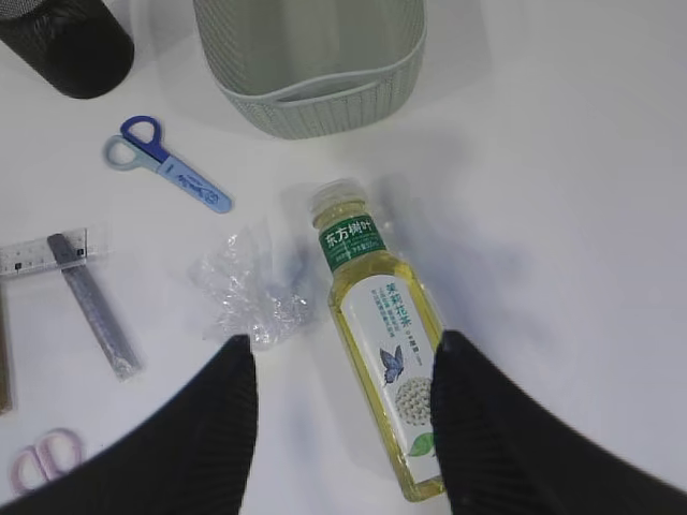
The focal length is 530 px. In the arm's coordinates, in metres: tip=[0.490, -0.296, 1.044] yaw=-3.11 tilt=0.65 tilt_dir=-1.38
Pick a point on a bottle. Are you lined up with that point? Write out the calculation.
Bottle: at (381, 334)
Spot straight below the gripper: (374, 351)
Offset right in the picture ≈ 0.004 m
Offset up in the picture ≈ 0.011 m
Picture right, in the arm's axes = (cos(yaw), sin(yaw)) = (cos(-3.11), sin(-3.11)) = (-1.000, -0.032)
Picture up, in the arm's axes = (-sin(yaw), cos(yaw)) = (0.032, -1.000)
Move = offset right · picture right + offset up · picture up = 0.004 · (-1.000, -0.032) + 0.011 · (0.032, -1.000) = (-0.004, -0.011) m
Target = tip + move = (0.490, -0.296) + (-0.004, -0.011) = (0.486, -0.307) m
Length of the move = √((-0.004)² + (-0.011)²) = 0.012 m
Lined up (within 0.02 m)? 0.012 < 0.02, so yes
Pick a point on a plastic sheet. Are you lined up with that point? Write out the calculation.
Plastic sheet: at (242, 291)
Spot straight below the gripper: (374, 351)
Offset right in the picture ≈ -0.102 m
Offset up in the picture ≈ 0.046 m
Picture right, in the arm's axes = (cos(yaw), sin(yaw)) = (cos(-3.11), sin(-3.11)) = (-1.000, -0.032)
Picture up, in the arm's axes = (-sin(yaw), cos(yaw)) = (0.032, -1.000)
Move = offset right · picture right + offset up · picture up = -0.102 · (-1.000, -0.032) + 0.046 · (0.032, -1.000) = (0.103, -0.043) m
Target = tip + move = (0.490, -0.296) + (0.103, -0.043) = (0.593, -0.339) m
Length of the move = √(0.103² + (-0.043)²) = 0.112 m
Lined up (within 0.02 m)? 0.112 ≥ 0.02, so no
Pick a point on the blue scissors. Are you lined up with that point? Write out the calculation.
Blue scissors: at (166, 165)
Spot straight below the gripper: (374, 351)
Offset right in the picture ≈ -0.166 m
Offset up in the picture ≈ 0.149 m
Picture right, in the arm's axes = (cos(yaw), sin(yaw)) = (cos(-3.11), sin(-3.11)) = (-1.000, -0.032)
Picture up, in the arm's axes = (-sin(yaw), cos(yaw)) = (0.032, -1.000)
Move = offset right · picture right + offset up · picture up = -0.166 · (-1.000, -0.032) + 0.149 · (0.032, -1.000) = (0.171, -0.144) m
Target = tip + move = (0.490, -0.296) + (0.171, -0.144) = (0.661, -0.440) m
Length of the move = √(0.171² + (-0.144)²) = 0.224 m
Lined up (within 0.02 m)? 0.224 ≥ 0.02, so no
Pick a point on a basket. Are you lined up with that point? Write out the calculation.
Basket: at (312, 64)
Spot straight below the gripper: (374, 351)
Offset right in the picture ≈ -0.050 m
Offset up in the picture ≈ 0.236 m
Picture right, in the arm's axes = (cos(yaw), sin(yaw)) = (cos(-3.11), sin(-3.11)) = (-1.000, -0.032)
Picture up, in the arm's axes = (-sin(yaw), cos(yaw)) = (0.032, -1.000)
Move = offset right · picture right + offset up · picture up = -0.050 · (-1.000, -0.032) + 0.236 · (0.032, -1.000) = (0.058, -0.234) m
Target = tip + move = (0.490, -0.296) + (0.058, -0.234) = (0.548, -0.530) m
Length of the move = √(0.058² + (-0.234)²) = 0.241 m
Lined up (within 0.02 m)? 0.241 ≥ 0.02, so no
